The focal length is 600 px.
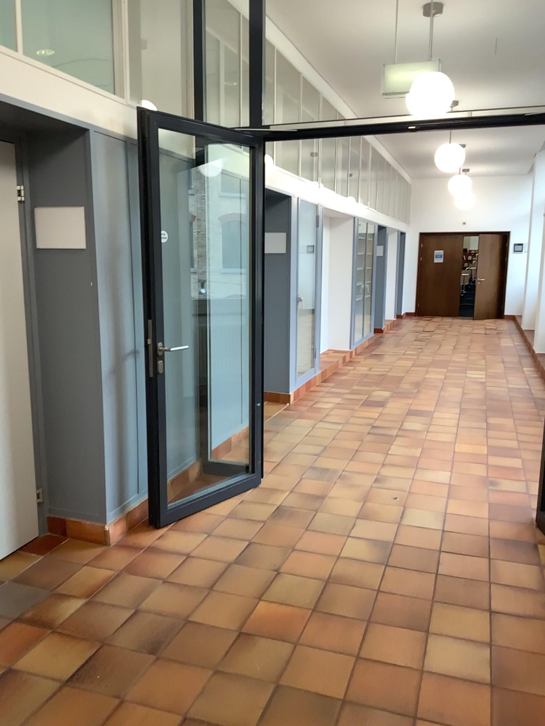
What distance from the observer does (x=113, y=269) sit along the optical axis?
3201mm

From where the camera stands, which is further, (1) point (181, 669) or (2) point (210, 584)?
(2) point (210, 584)

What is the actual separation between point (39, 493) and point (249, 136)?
2.43 m

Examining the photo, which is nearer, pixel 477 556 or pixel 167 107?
pixel 477 556

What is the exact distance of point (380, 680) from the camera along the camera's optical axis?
222 centimetres

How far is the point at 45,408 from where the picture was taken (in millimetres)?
3289

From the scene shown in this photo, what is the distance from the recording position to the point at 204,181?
4.08 m

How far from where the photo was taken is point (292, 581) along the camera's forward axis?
2896 millimetres

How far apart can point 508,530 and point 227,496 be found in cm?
169

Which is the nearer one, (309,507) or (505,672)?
(505,672)

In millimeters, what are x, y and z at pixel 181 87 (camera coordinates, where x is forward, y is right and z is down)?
(3982, -591, -1762)

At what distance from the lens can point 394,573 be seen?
2.98 metres

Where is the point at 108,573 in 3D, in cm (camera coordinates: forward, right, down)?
(296, -80, 107)

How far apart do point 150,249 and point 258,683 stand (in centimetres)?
213

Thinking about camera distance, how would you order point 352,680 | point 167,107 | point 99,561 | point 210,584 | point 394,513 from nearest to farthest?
point 352,680 < point 210,584 < point 99,561 < point 394,513 < point 167,107

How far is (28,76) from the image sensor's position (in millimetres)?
2551

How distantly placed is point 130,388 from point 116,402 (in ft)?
0.36

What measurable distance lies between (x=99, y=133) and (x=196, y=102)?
1092 millimetres

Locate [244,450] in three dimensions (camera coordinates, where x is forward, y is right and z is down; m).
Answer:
(4.63, -0.21, 0.74)

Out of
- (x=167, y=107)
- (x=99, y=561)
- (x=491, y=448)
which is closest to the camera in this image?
(x=99, y=561)

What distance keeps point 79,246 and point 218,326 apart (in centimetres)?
140

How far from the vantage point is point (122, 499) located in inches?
134

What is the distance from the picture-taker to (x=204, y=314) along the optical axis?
13.8ft
